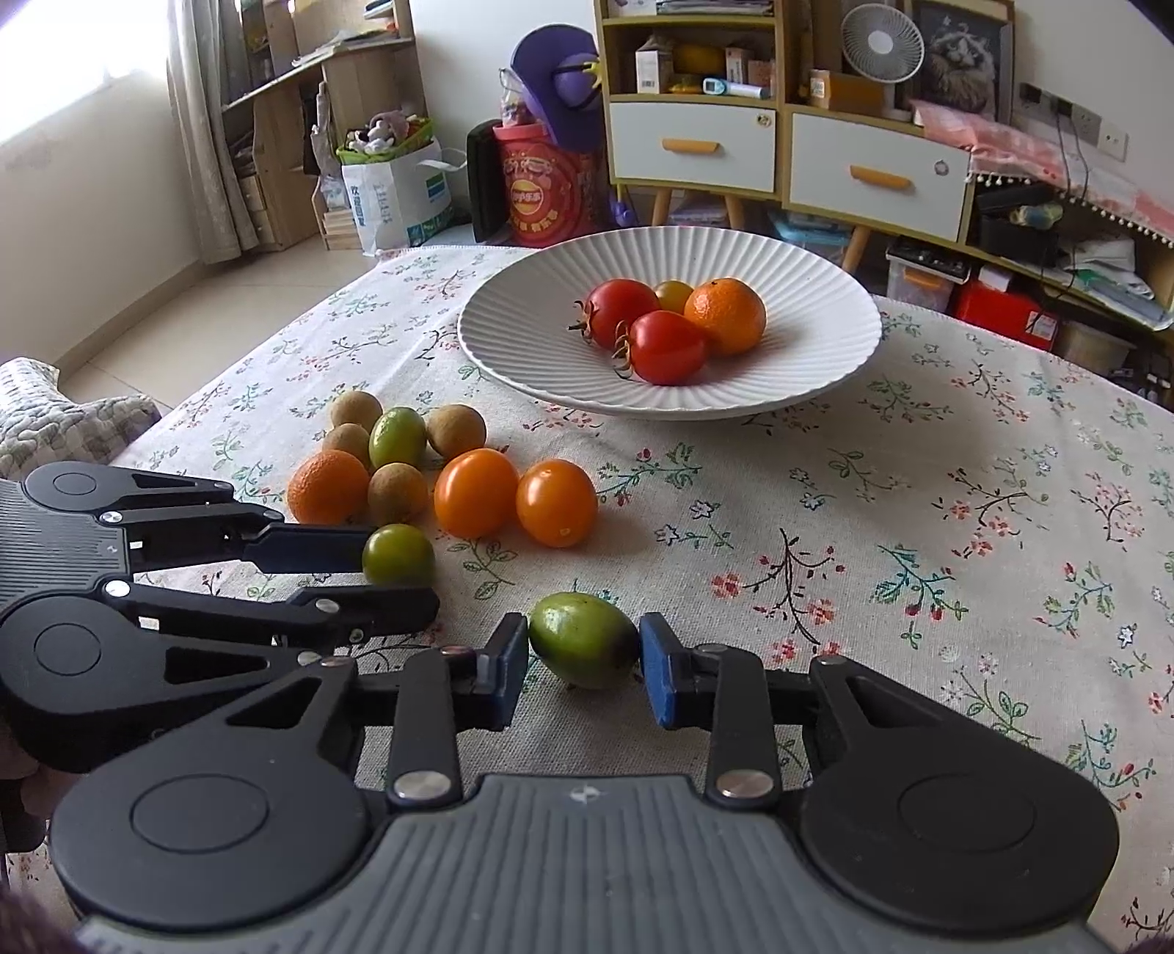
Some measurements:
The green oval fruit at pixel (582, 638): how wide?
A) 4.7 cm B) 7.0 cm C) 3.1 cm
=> C
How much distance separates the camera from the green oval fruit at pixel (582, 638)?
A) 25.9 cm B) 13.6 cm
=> B
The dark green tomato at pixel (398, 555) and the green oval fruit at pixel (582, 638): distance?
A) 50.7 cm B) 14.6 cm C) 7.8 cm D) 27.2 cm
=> C
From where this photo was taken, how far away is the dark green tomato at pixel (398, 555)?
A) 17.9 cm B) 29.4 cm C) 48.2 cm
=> A
